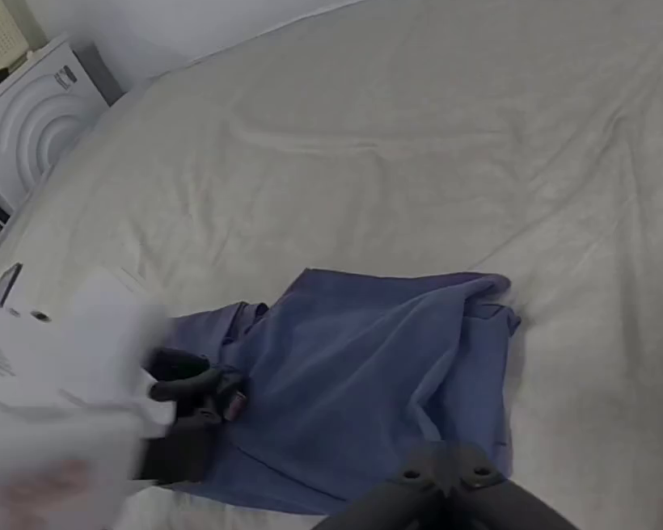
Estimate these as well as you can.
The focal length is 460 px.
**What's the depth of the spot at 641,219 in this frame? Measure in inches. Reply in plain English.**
The depth at the spot at 641,219 is 10.7 inches.

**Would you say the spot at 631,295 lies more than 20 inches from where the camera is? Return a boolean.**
False

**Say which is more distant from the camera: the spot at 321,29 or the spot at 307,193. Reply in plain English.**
Of the spot at 321,29 and the spot at 307,193, the more distant from the viewpoint is the spot at 321,29.

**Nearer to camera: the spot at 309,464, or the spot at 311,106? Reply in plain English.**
Comparing the spot at 309,464 with the spot at 311,106, the nearer to the camera is the spot at 309,464.

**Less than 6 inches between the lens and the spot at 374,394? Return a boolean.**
False

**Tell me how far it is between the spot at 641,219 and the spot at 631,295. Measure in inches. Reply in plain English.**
Between the spot at 641,219 and the spot at 631,295, the distance is 2.7 inches.

